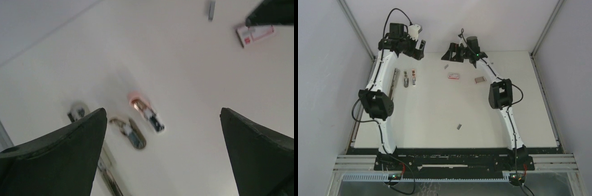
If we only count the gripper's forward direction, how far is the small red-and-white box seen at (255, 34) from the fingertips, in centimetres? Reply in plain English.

Approx. 23.9 cm.

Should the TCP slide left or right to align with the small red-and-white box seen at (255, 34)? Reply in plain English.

Right, that's it.

